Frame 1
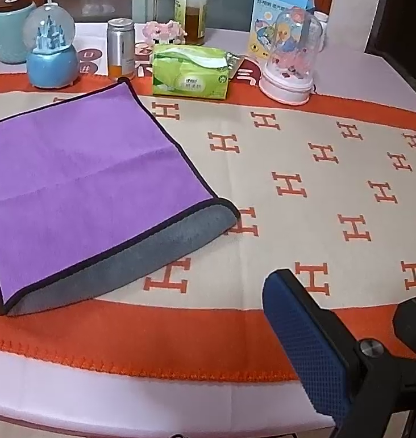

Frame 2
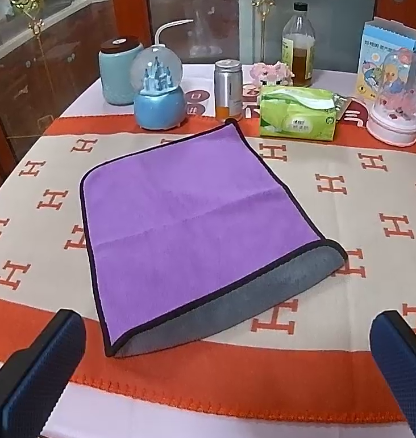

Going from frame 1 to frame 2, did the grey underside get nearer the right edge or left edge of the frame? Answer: Right edge.
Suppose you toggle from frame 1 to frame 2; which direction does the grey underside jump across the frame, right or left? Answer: Right.
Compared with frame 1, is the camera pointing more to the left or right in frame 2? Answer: Left.
